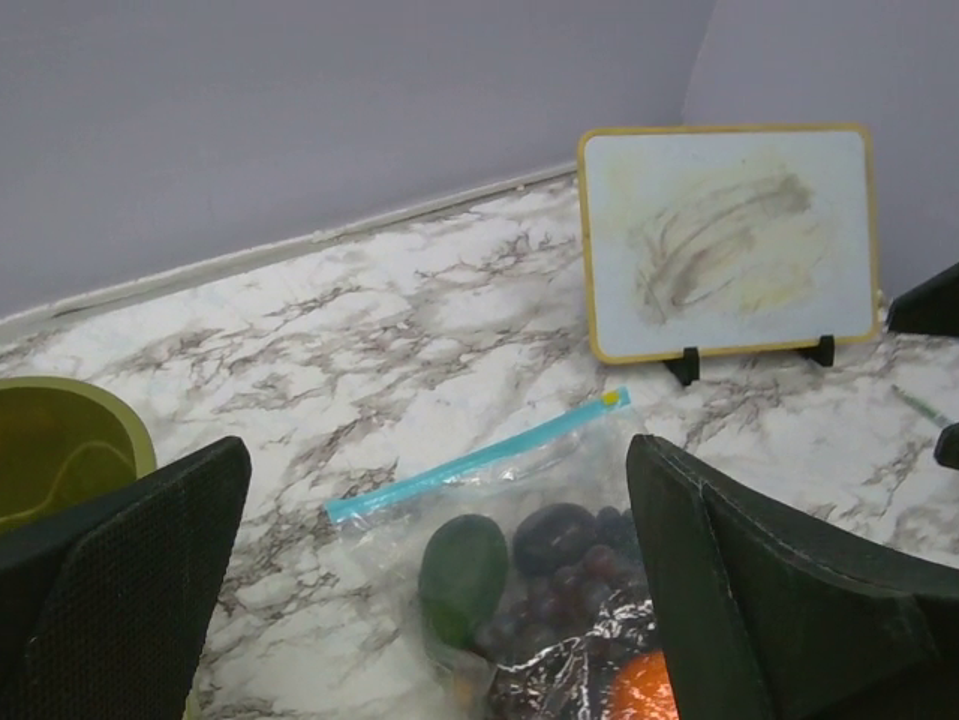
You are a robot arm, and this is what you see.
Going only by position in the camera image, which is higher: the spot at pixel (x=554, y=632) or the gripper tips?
In the camera image, the gripper tips appear higher than the spot at pixel (x=554, y=632).
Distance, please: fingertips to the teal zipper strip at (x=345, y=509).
13.8 in from the fingertips.
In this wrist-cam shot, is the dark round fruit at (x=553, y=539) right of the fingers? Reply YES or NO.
YES
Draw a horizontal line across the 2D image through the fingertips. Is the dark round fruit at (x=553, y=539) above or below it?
In the 2D image, the dark round fruit at (x=553, y=539) is below the fingertips.
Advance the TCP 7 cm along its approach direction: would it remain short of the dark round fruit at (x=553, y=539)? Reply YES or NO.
YES
